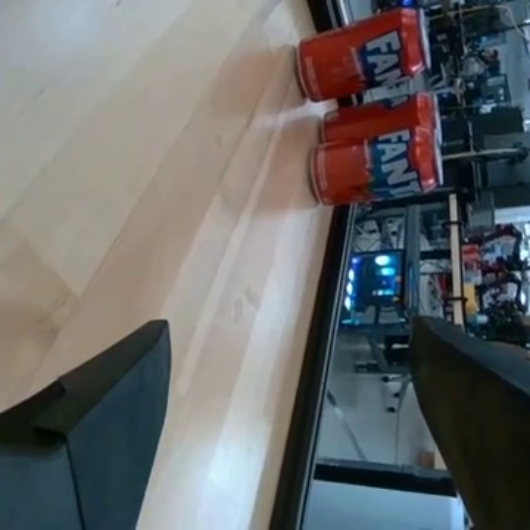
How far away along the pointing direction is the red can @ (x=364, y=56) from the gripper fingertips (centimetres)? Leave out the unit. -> 41.6
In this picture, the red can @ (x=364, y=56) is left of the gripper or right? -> right
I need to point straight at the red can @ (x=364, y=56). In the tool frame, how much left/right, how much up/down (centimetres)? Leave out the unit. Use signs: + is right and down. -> [11.7, -8.3]
